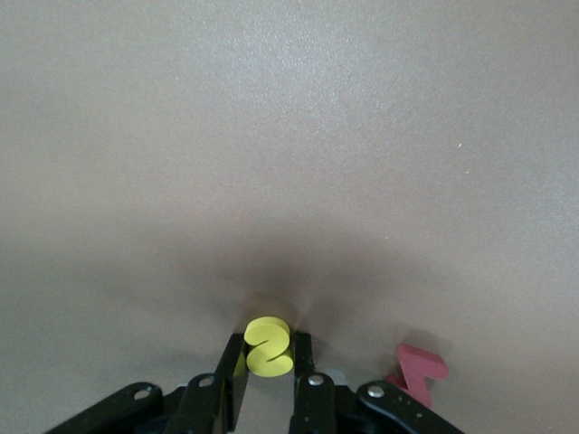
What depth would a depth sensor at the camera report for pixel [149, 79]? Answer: 139mm
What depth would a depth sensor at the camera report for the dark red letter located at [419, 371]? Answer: 151mm
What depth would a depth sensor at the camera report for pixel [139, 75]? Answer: 139mm
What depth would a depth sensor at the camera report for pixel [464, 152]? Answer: 144mm
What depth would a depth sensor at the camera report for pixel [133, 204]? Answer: 147mm
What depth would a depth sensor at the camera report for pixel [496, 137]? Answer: 143mm
